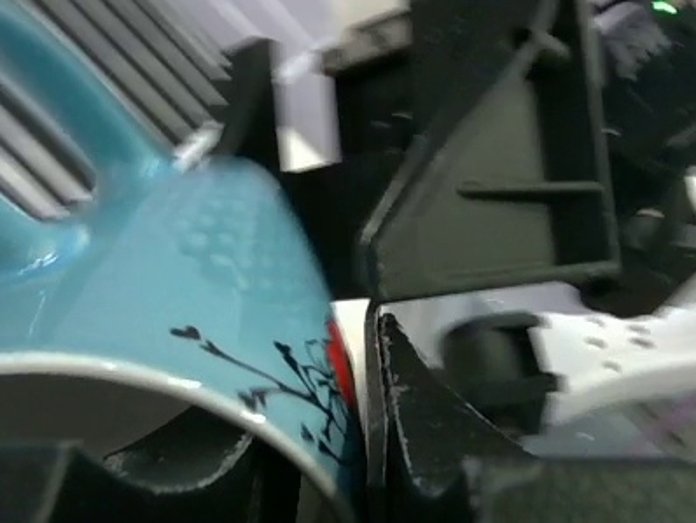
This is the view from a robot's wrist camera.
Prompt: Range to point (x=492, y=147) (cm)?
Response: 16.7 cm

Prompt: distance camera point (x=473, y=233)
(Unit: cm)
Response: 15.7 cm

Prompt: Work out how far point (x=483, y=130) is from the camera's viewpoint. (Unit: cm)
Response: 16.5 cm

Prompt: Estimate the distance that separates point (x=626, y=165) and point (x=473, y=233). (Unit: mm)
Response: 135 mm

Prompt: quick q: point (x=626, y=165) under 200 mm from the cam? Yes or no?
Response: No

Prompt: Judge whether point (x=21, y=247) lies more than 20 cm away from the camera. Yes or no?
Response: No

